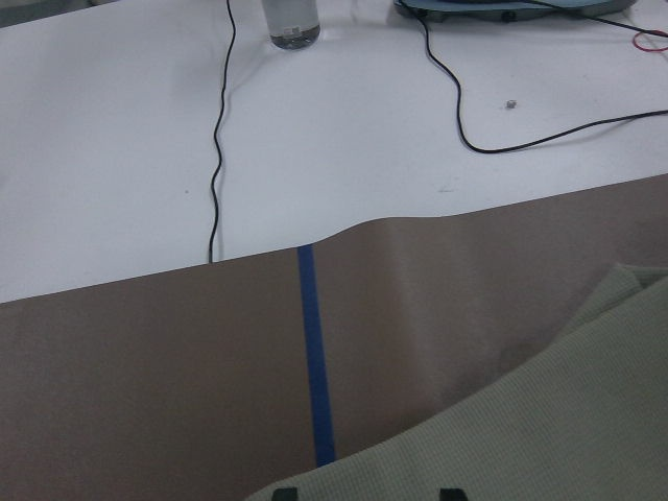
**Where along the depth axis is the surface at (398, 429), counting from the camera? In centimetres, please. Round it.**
Close to 24 cm.

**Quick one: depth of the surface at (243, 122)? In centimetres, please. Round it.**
Depth: 57 cm.

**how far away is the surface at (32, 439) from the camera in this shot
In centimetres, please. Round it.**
It's about 27 cm away.

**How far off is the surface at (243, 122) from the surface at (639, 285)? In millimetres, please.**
Roughly 446 mm in a straight line.

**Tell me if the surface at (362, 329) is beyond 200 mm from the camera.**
yes

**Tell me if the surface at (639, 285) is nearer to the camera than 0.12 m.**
no

